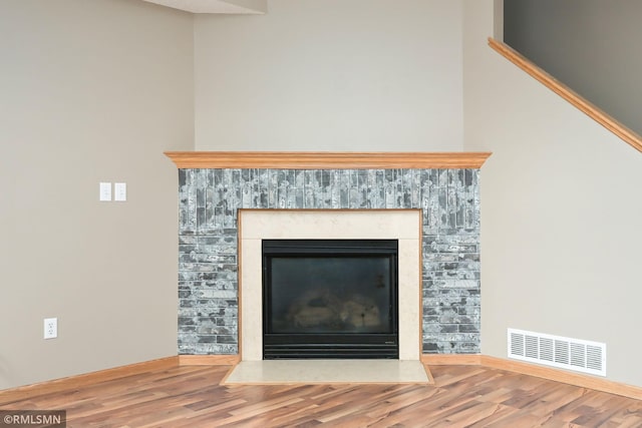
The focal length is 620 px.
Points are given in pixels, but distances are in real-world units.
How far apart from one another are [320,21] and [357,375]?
2380 mm

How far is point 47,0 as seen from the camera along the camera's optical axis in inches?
140

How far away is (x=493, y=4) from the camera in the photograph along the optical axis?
4.10 metres

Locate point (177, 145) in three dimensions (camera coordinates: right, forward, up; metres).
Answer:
(-0.98, 4.22, 0.46)

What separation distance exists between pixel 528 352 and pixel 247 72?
262cm

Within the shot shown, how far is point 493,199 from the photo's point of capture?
4.07 meters

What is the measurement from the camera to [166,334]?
4.15 meters

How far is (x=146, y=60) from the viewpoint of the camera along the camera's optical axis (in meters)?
4.05

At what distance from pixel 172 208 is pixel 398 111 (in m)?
1.68

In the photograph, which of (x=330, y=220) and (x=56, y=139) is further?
(x=330, y=220)

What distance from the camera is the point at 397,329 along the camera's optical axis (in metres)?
4.27

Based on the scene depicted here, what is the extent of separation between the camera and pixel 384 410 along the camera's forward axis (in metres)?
3.21

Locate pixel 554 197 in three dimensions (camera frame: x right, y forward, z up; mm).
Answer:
(1404, 3736, 97)

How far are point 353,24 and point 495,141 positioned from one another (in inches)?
49.4

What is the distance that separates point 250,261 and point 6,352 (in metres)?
1.57

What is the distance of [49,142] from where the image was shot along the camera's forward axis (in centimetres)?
359

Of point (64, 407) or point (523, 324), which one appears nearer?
point (64, 407)

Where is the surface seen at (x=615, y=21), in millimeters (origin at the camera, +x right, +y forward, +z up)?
(2131, 4492, 1394)

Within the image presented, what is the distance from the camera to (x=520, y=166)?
12.9ft

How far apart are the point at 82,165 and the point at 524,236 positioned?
2.75 metres

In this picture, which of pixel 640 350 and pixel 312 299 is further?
pixel 312 299
